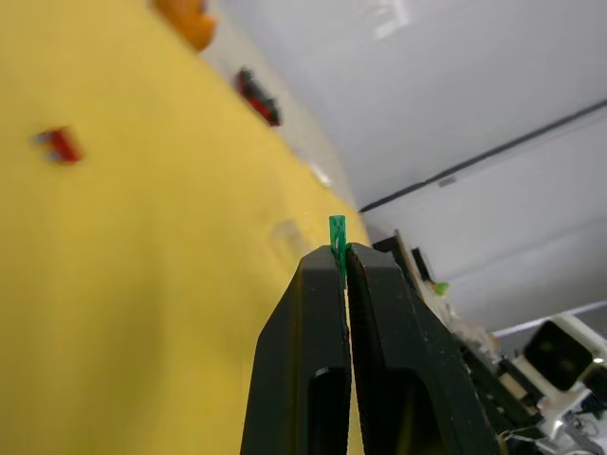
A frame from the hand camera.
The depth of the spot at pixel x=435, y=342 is 6.2 centimetres.
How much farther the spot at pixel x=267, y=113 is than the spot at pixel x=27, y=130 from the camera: 36.4 centimetres.
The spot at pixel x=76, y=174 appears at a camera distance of 19.2 centimetres.
